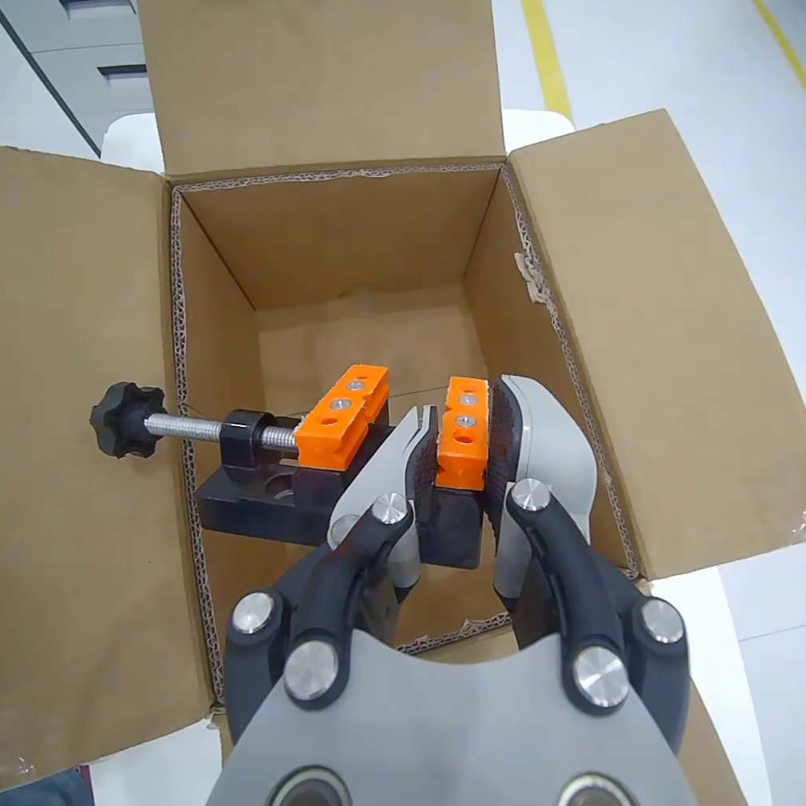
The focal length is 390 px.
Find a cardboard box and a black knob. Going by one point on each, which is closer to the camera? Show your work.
Cardboard box: pixel (340, 207), depth: about 28.7 cm
Black knob: pixel (116, 418), depth: about 15.9 cm
Comparison: 15.9 < 28.7
Closer: black knob
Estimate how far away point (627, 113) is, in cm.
140.3
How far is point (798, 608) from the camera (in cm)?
104.1
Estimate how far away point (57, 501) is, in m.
0.17
